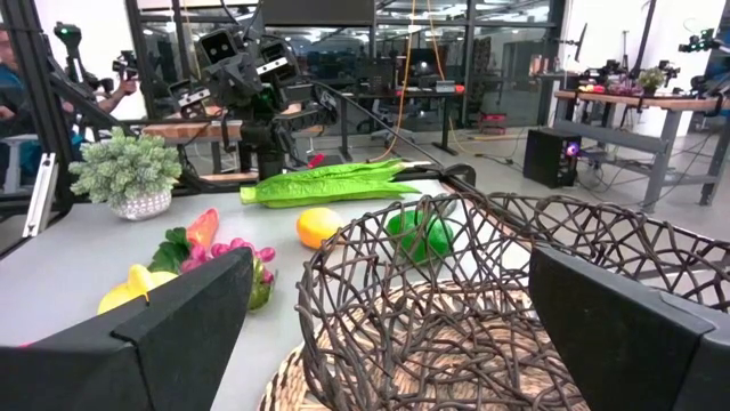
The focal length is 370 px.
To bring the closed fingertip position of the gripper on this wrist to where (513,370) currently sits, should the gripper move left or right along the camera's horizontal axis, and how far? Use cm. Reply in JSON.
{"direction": "right", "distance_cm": 10.8}

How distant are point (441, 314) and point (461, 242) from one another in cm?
19.7

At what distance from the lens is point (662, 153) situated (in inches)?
106.49

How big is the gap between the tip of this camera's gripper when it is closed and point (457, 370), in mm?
227

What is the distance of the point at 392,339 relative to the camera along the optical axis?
326 mm

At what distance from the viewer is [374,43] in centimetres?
418.3

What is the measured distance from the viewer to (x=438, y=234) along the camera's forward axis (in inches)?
17.20

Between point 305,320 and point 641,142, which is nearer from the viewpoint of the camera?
point 305,320

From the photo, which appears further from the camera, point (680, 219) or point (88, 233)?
point (680, 219)

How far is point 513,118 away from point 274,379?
16.902 ft

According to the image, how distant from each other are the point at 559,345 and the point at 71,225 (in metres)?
0.731

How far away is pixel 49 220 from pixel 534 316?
75.4 cm

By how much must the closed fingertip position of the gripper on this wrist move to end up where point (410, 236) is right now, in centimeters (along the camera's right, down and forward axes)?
(3.7, 1.7, 26.9)

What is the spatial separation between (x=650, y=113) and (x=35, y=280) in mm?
3737

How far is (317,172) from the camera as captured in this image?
0.678 metres

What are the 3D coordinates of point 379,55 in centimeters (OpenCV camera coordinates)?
(18.5, -168.9, 429.6)

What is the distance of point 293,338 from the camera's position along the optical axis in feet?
1.140

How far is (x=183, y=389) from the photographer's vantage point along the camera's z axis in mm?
71

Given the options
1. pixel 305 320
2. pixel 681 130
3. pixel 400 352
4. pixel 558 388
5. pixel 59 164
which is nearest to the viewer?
pixel 305 320

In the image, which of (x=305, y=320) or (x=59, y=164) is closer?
(x=305, y=320)

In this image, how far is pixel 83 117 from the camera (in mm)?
630

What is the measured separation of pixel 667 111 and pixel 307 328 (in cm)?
337.4

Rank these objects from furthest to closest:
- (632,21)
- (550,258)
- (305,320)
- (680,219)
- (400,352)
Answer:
1. (632,21)
2. (680,219)
3. (400,352)
4. (305,320)
5. (550,258)

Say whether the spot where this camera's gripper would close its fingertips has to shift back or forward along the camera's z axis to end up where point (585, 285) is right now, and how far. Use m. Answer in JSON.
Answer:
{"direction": "back", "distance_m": 0.027}

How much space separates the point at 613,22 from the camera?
3596mm

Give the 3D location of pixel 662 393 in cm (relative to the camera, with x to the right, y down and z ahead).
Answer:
(5.3, 3.4, 6.5)

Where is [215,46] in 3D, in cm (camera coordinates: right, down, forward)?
(-21.8, -22.8, 54.3)
